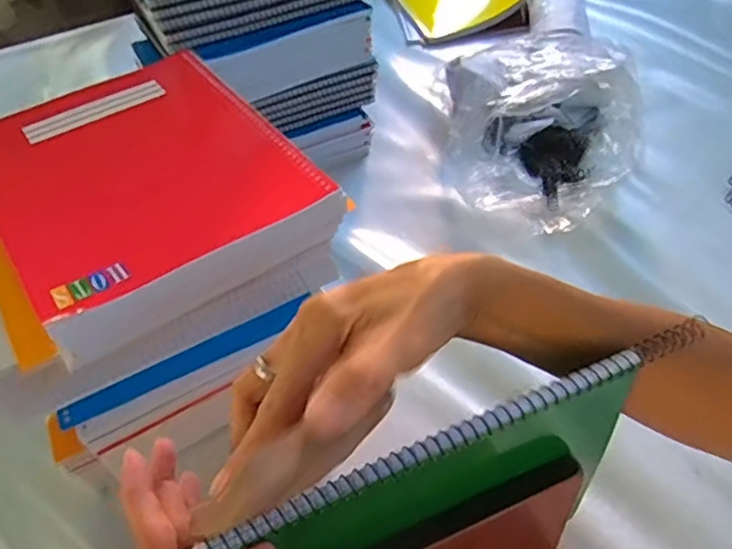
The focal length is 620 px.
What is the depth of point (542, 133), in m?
0.653
